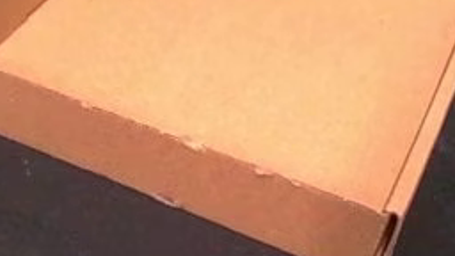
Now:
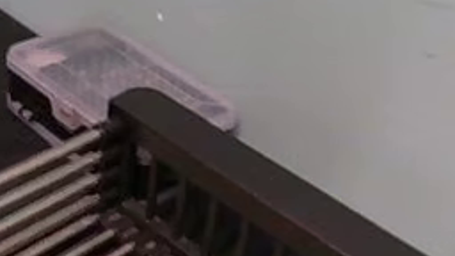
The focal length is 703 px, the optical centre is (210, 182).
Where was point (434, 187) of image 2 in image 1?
out of view
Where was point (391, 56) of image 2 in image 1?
out of view
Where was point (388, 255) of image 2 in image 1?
out of view
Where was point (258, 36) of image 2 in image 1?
out of view
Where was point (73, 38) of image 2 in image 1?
out of view
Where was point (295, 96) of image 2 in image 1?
out of view
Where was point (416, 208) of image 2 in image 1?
out of view
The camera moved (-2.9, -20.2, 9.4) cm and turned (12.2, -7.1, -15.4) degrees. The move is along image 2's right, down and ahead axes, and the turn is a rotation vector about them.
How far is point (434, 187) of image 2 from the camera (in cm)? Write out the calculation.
Match in image 1: out of view, so can't triangulate
Depth by eye ≈ 40.0 cm
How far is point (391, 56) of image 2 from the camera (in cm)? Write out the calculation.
Match in image 1: out of view, so can't triangulate
Depth by eye ≈ 39.0 cm
